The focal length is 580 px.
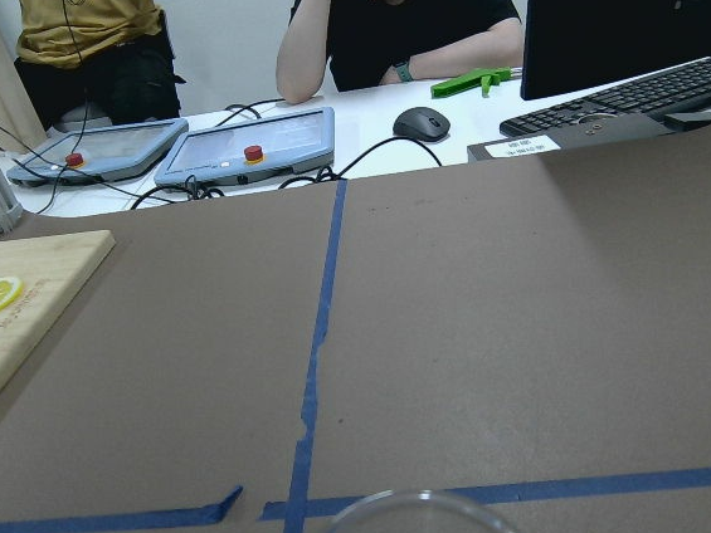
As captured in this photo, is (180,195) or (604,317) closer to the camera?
(604,317)

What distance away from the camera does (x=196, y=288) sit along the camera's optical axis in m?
0.504

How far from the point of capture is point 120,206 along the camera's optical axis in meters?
0.944

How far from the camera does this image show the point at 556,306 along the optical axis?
16.00 inches

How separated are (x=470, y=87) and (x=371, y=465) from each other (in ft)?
3.164

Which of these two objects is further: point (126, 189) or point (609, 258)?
point (126, 189)

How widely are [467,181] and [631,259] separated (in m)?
0.195

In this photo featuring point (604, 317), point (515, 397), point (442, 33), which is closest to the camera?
point (515, 397)

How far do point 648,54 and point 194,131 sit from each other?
0.778m

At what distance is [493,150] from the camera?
0.717 m

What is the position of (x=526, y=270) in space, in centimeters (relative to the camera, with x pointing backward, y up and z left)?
(-44.6, -0.3, -13.1)

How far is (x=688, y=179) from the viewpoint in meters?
0.519

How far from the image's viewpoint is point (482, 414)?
1.107ft

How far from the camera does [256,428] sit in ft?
1.172

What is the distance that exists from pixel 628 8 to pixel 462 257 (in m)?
0.360

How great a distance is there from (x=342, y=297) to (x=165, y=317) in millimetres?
147

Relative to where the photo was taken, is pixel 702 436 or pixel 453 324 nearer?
pixel 702 436

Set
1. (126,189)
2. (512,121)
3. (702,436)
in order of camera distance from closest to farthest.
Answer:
(702,436), (512,121), (126,189)

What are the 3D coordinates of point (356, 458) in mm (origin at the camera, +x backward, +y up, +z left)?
(-326, -107, -1)

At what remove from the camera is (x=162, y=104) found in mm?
1441

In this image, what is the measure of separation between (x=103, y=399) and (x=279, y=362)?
4.88 inches

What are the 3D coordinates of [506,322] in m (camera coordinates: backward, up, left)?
(-0.400, -0.039, -0.104)

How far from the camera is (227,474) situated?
0.331 meters
